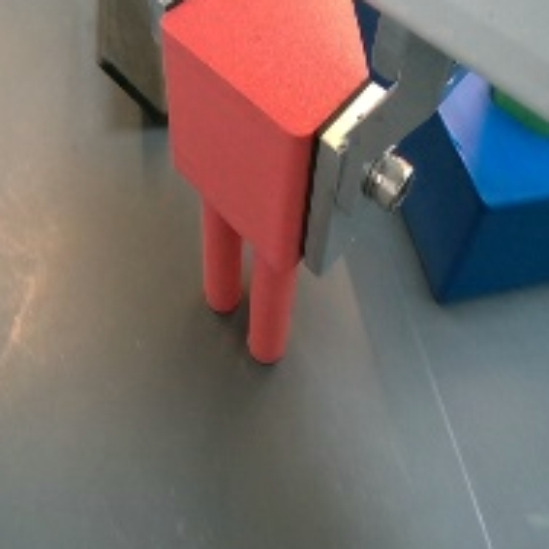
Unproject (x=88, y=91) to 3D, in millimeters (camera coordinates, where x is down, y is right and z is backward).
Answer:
(-82, -110, -258)

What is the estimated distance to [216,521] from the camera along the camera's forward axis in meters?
0.16

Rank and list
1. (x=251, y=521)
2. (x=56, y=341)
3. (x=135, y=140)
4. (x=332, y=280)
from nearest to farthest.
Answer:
(x=251, y=521)
(x=56, y=341)
(x=332, y=280)
(x=135, y=140)

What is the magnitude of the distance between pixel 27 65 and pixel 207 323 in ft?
0.60

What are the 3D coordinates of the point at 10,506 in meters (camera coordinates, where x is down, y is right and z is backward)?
(0.062, -0.094, -0.155)

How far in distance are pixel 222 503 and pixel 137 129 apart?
0.523ft

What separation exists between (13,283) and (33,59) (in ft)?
0.43

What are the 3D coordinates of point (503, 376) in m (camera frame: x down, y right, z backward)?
(0.031, 0.094, -0.194)

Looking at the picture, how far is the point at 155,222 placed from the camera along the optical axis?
0.713 feet

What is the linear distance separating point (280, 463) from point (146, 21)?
0.703ft

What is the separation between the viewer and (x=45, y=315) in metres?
0.19

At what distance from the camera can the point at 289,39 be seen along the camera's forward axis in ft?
0.40

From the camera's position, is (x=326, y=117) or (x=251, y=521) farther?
(x=251, y=521)

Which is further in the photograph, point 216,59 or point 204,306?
point 204,306

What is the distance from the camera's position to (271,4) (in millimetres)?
129

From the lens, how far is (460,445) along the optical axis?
0.586 feet

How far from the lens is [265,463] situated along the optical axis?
0.17 meters

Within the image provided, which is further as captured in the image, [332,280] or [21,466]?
[332,280]

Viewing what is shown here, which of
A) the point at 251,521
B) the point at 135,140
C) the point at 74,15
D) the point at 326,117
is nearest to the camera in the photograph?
the point at 326,117

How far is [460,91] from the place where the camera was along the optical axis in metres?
0.20

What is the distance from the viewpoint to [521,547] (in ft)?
0.54

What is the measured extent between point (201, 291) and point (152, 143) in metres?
0.08

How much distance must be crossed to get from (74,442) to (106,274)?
0.195 feet
